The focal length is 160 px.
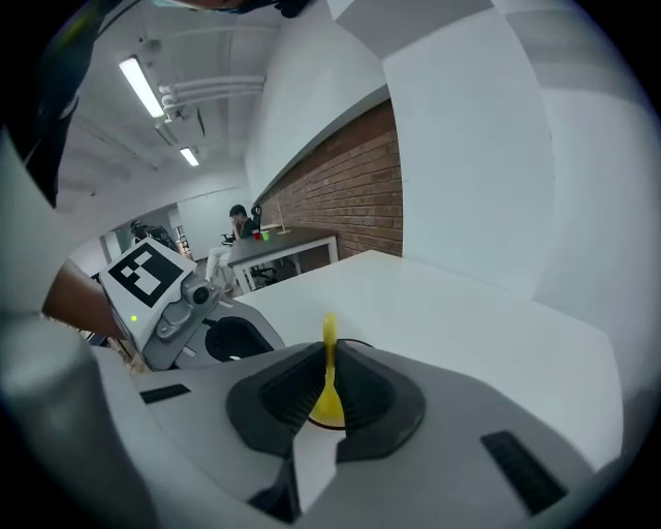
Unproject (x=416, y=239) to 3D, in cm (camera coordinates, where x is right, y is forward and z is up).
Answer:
(27.0, 46.0, 8.4)

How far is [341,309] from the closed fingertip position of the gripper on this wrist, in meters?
0.23

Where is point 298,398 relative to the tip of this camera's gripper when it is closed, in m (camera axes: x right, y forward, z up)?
(-0.012, -0.036, -0.021)

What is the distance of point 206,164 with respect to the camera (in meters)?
3.45

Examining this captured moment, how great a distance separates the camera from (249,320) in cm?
14.9

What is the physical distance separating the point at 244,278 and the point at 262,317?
0.89m

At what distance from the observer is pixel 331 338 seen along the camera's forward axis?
10.1 cm

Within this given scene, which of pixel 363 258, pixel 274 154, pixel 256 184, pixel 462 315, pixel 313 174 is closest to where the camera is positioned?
pixel 462 315

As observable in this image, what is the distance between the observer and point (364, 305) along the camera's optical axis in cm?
32.7

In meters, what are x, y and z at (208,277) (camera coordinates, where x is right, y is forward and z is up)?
(-1.662, 1.766, -0.160)

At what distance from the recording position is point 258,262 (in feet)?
3.07

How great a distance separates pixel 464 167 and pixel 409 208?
0.20 m

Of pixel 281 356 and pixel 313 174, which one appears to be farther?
pixel 313 174

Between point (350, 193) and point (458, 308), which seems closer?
point (458, 308)

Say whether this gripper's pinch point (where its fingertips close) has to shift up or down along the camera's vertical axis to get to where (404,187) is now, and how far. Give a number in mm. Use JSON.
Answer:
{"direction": "up", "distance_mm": 300}

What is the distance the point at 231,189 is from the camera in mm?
4213

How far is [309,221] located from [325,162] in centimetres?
67.4

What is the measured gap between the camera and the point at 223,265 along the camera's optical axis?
1.87m

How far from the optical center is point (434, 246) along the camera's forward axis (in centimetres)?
41.3

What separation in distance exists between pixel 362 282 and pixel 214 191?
18.542 feet

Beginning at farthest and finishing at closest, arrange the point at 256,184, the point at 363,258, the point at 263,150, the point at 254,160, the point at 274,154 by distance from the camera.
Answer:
the point at 256,184, the point at 254,160, the point at 263,150, the point at 274,154, the point at 363,258

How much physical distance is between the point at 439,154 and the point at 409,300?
0.38 m

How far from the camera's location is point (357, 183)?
85.1cm

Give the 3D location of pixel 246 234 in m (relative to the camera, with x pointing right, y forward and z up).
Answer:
(-1.149, 1.913, 0.420)

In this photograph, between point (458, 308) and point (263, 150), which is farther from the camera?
point (263, 150)

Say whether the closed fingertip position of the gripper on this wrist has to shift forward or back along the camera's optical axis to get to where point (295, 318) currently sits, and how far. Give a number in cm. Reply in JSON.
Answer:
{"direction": "forward", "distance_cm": 21.0}

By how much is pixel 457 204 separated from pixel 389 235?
46.7cm
